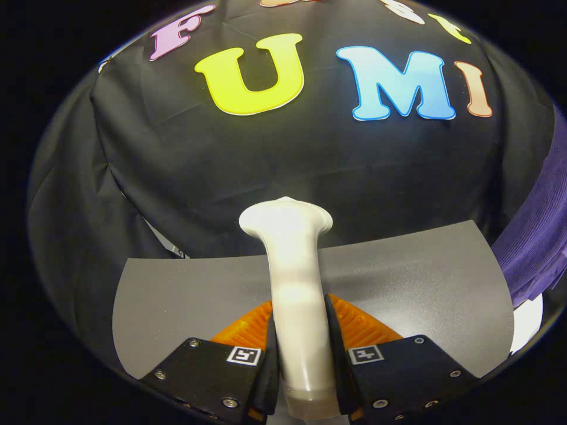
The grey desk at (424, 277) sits 13.8 centimetres from the camera.
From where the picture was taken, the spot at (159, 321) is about 16.5 centimetres away.
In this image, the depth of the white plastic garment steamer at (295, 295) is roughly 11.7 centimetres.
